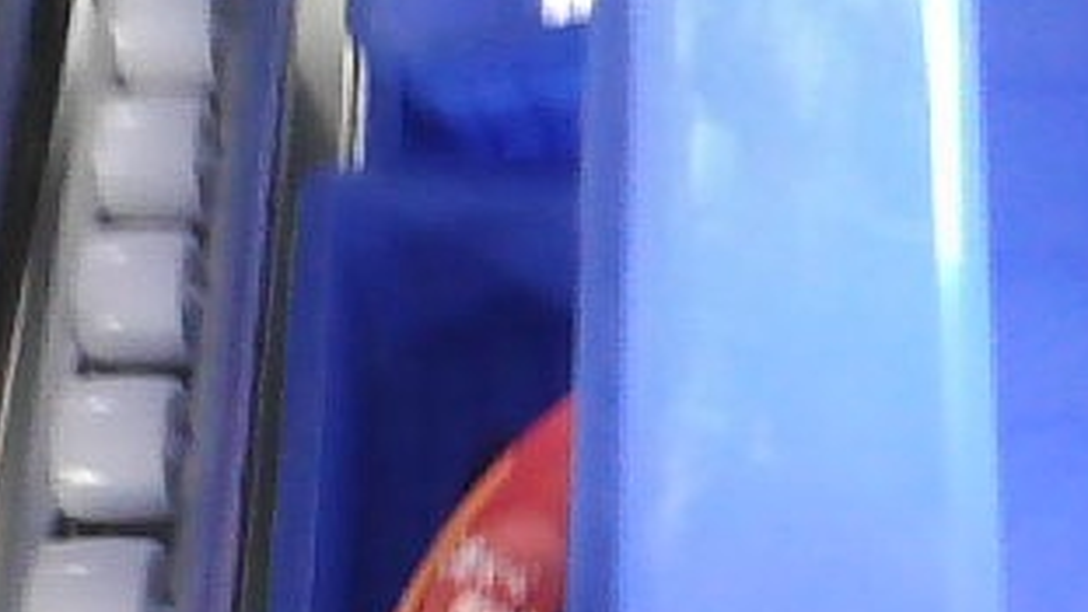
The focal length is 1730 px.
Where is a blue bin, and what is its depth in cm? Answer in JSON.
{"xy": [792, 382], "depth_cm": 8.8}
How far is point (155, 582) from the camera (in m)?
0.365
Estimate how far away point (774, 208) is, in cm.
9.1
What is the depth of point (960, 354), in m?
0.088
